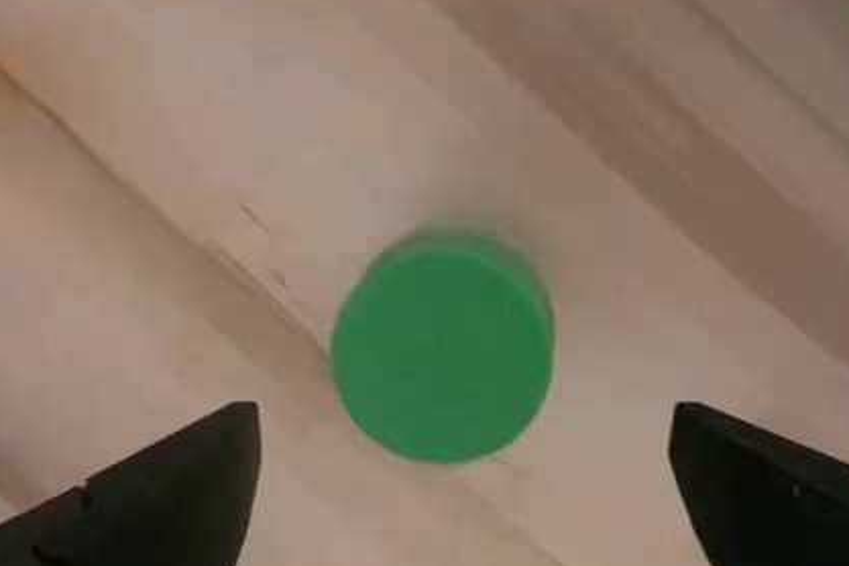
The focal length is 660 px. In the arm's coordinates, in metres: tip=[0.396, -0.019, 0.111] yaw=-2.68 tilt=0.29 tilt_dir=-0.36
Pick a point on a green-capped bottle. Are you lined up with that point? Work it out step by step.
Green-capped bottle: pixel (442, 347)
Where the gripper would land: (486, 394)
Gap right in the image ≈ -0.008 m
Gap up in the image ≈ 0.008 m
Image right, in the arm's axes = (cos(yaw), sin(yaw)) = (cos(-2.68), sin(-2.68)) = (-0.895, -0.445)
Image up, in the arm's axes = (-sin(yaw), cos(yaw)) = (0.445, -0.895)
Move = gap right * image right + gap up * image up = -0.008 * (-0.895, -0.445) + 0.008 * (0.445, -0.895) = (0.011, -0.004) m
Target = tip + move = (0.396, -0.019) + (0.011, -0.004) = (0.407, -0.023) m
Length of the move = sqrt(0.011^2 + (-0.004)^2) = 0.012 m
Lined up (within 0.02 m)? 0.012 < 0.02, so yes
